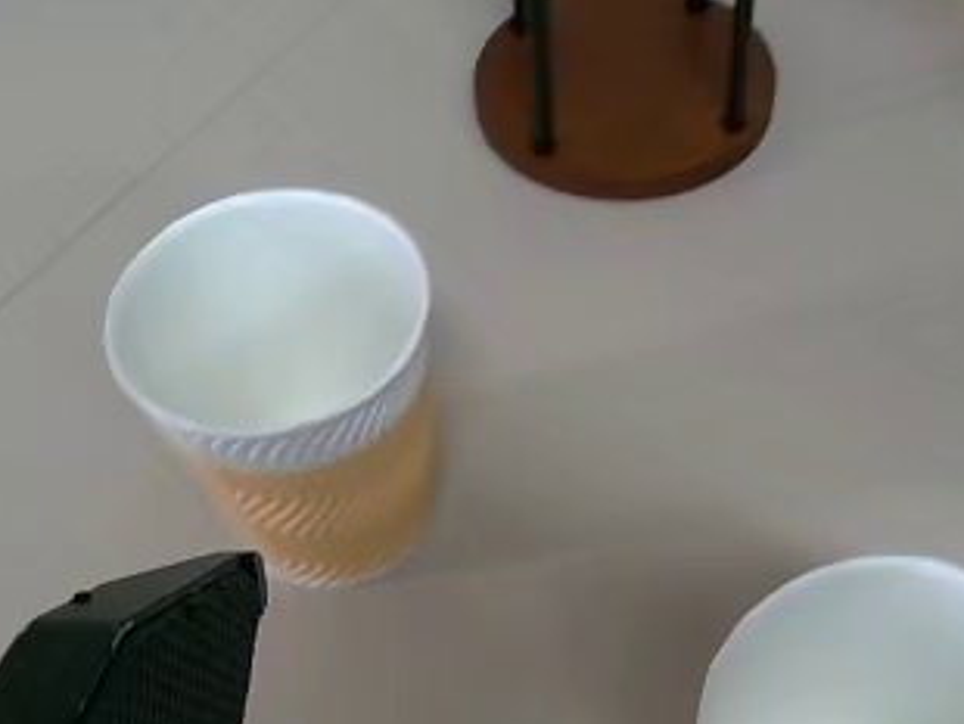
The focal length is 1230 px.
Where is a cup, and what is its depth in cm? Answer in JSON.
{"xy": [268, 321], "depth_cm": 31.2}
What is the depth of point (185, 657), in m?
0.086
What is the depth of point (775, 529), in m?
0.341
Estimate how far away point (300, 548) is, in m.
0.306
